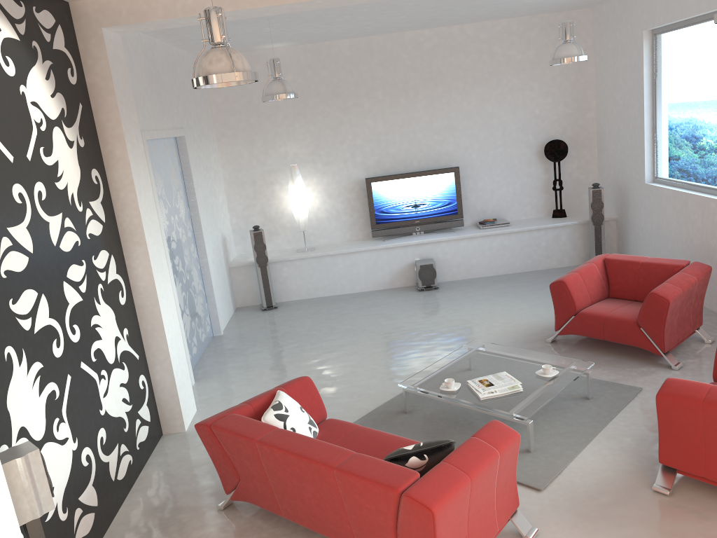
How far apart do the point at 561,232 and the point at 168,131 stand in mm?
5443

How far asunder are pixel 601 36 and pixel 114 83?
262 inches

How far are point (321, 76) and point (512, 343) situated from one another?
15.6ft

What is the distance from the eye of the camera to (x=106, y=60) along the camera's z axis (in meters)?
4.63

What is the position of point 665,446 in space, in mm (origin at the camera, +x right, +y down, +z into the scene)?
(1877, 1085, 3796)

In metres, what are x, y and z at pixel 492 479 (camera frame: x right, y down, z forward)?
(0.71, 1.11, 3.28)

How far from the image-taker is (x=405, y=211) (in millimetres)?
9030

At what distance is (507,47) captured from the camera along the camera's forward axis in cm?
875

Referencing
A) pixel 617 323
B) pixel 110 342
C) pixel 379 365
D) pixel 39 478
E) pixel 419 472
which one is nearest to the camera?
pixel 39 478

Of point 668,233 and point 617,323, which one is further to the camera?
point 668,233

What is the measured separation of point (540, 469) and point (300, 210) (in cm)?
556

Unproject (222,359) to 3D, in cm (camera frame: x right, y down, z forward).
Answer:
(-153, 101, 698)

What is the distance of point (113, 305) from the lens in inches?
184

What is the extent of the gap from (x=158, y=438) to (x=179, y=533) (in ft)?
4.58

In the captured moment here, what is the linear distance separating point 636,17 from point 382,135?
3.53 m

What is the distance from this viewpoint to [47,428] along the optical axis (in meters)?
3.54

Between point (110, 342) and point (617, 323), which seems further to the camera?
point (617, 323)

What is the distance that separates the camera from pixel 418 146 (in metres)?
9.06

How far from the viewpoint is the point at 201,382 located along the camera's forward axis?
20.9 feet

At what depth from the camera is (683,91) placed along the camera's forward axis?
685 cm

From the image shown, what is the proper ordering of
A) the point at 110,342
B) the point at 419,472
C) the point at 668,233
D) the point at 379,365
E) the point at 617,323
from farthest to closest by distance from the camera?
the point at 668,233, the point at 379,365, the point at 617,323, the point at 110,342, the point at 419,472

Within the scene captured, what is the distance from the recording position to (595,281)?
6.20 meters

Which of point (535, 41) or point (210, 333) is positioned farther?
point (535, 41)
